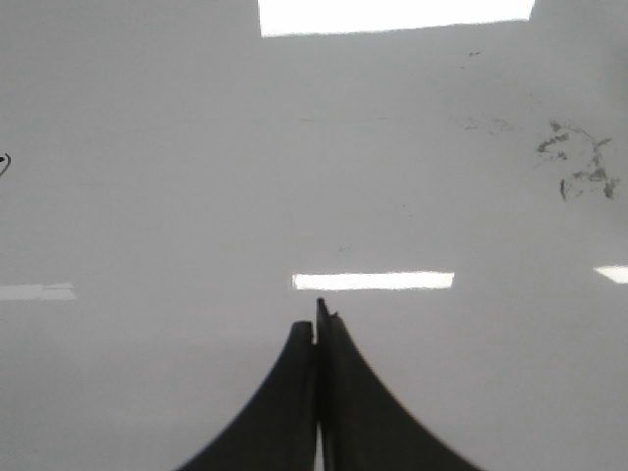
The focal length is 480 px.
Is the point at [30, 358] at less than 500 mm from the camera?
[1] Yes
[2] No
[1]
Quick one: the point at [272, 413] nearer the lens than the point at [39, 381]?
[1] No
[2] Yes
[2]
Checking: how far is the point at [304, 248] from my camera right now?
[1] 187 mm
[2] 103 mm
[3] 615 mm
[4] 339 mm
[4]
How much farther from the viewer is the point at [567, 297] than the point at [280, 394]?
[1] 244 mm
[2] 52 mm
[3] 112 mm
[1]
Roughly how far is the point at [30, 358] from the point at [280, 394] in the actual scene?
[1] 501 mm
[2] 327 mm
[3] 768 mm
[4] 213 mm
[2]
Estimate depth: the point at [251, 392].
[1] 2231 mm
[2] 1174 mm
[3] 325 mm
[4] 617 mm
[3]
